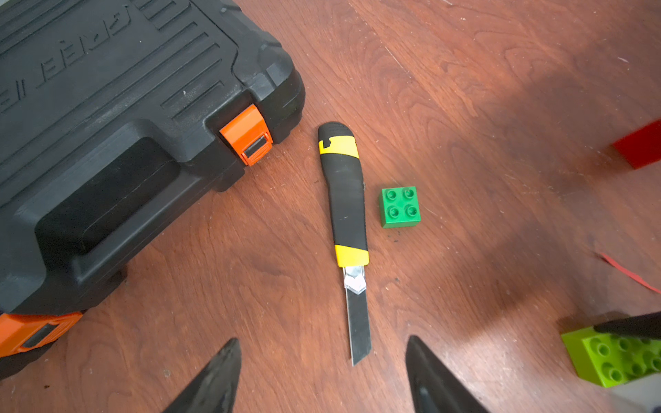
Can the hand, opened 1 cm, get around the lime lego brick located at <400, 210>? (yes/no)
no
If I'm looking through this camera, how far away is the yellow-black utility knife located at <338, 149>, in cm? Just the number.
23.5
what depth is the lime lego brick located at <400, 210> at
Give it in cm. Just the number.
21.4
